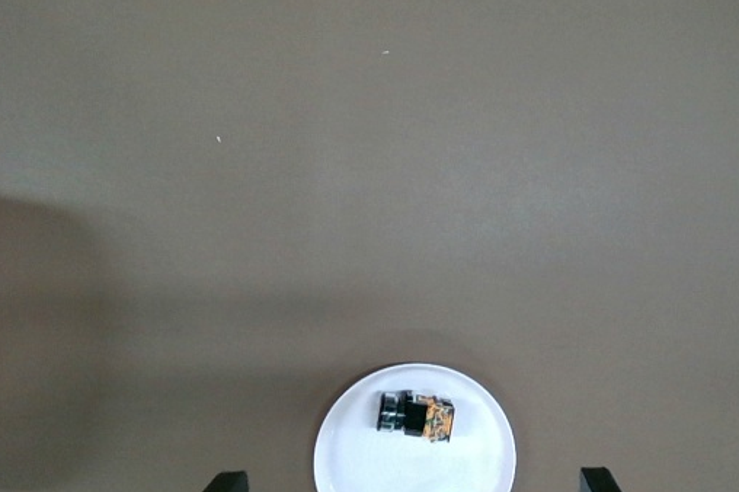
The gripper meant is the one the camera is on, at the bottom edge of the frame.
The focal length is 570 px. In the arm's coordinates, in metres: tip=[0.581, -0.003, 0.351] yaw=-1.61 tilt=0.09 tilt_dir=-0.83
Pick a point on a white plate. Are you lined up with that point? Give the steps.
White plate: pixel (376, 476)
Going straight down, the gripper lands at: (410, 321)
Gap right in the image: about -0.036 m
Gap up in the image: about -0.145 m
Image right, in the arm's axes = (cos(yaw), sin(yaw)) = (cos(-1.61), sin(-1.61)) = (-0.039, -0.999)
Image up, in the arm's axes = (-sin(yaw), cos(yaw)) = (0.999, -0.039)
Move = gap right * image right + gap up * image up = -0.036 * (-0.039, -0.999) + (-0.145) * (0.999, -0.039) = (-0.143, 0.042) m
New position = tip + move = (0.581, -0.003) + (-0.143, 0.042) = (0.438, 0.039) m
Length of the move = sqrt((-0.143)^2 + 0.042^2) = 0.149 m
Lined up (within 0.02 m)? 0.149 >= 0.02, so no
